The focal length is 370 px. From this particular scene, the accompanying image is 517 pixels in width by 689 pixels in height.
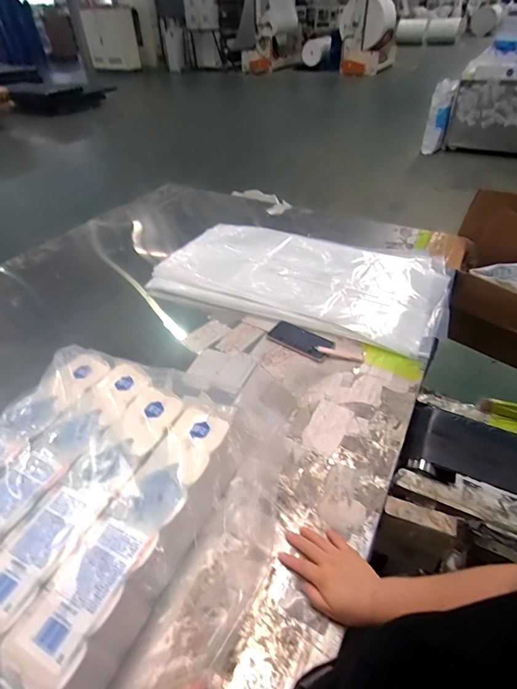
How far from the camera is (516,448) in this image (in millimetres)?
720

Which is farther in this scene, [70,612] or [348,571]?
[348,571]

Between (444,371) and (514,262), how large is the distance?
2.750 feet

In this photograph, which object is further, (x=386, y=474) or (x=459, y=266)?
(x=459, y=266)

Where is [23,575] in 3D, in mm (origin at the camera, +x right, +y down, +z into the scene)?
(-288, 283, 458)

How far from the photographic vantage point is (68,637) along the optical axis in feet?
1.36

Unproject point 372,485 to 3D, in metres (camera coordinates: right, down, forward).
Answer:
(0.203, 0.253, 0.670)

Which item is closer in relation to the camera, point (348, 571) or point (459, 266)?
point (348, 571)

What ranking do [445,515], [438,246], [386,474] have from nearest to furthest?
[445,515] → [386,474] → [438,246]

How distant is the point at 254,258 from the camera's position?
1256 millimetres

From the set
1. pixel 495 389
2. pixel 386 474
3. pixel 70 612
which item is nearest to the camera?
pixel 70 612

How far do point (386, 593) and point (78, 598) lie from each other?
1.244 feet

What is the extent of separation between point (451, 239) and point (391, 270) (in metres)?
0.33

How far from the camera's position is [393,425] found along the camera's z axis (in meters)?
0.76

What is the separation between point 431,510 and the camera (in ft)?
2.06

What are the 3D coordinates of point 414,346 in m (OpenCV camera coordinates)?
(0.391, 0.005, 0.938)

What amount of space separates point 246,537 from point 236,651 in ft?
0.48

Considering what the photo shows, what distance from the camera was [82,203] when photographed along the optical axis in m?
2.29

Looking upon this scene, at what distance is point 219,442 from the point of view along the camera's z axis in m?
0.59

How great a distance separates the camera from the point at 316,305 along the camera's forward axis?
1027 millimetres

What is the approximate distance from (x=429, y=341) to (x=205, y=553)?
2.375 ft

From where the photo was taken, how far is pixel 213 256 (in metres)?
1.26

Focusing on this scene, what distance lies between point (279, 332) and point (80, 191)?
1.96 m
